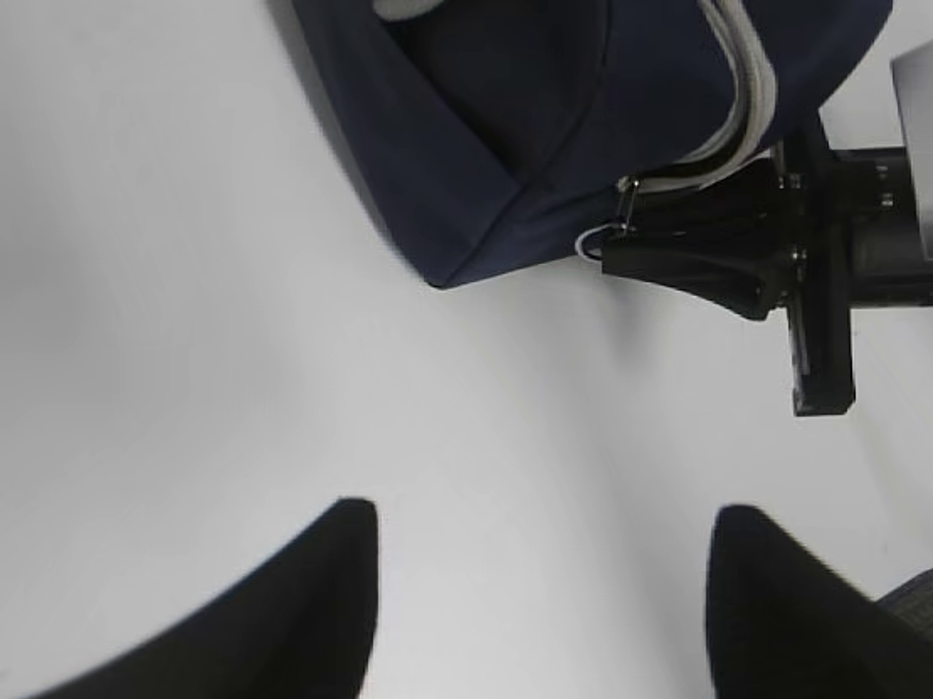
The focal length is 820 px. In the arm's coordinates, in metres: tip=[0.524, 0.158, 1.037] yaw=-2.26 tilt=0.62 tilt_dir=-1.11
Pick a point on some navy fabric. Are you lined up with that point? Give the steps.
Navy fabric: at (495, 116)
Going straight down, the gripper lands at: (379, 555)
Offset right in the image ≈ 0.020 m
Offset up in the image ≈ 0.146 m
Image right, in the arm's axes = (cos(yaw), sin(yaw)) = (cos(-2.26), sin(-2.26)) = (-0.636, -0.772)
Image up, in the arm's axes = (-sin(yaw), cos(yaw)) = (0.772, -0.636)
Move = offset right * image right + offset up * image up = 0.020 * (-0.636, -0.772) + 0.146 * (0.772, -0.636) = (0.100, -0.108) m
Target = tip + move = (0.524, 0.158) + (0.100, -0.108) = (0.624, 0.050) m
Distance to move = sqrt(0.100^2 + (-0.108)^2) = 0.147 m
Lined up (within 0.02 m)? 0.147 >= 0.02, so no
